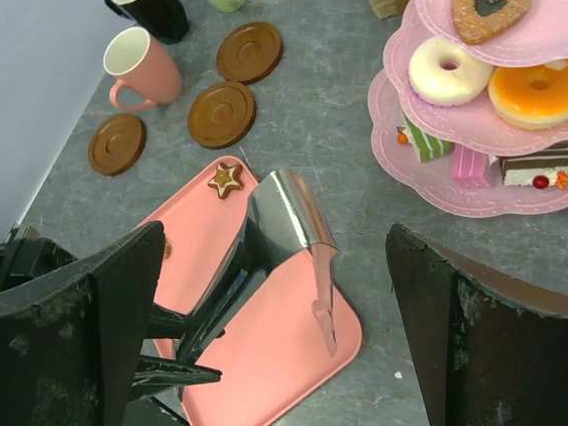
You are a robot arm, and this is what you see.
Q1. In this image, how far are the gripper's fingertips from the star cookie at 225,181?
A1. About 38.7 centimetres

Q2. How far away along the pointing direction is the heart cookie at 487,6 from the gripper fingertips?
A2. About 17.3 centimetres

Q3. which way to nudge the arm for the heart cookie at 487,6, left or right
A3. Right

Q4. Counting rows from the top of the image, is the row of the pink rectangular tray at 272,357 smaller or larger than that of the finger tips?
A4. Larger

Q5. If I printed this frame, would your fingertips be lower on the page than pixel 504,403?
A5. No

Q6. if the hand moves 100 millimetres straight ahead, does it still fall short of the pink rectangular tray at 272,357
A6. No

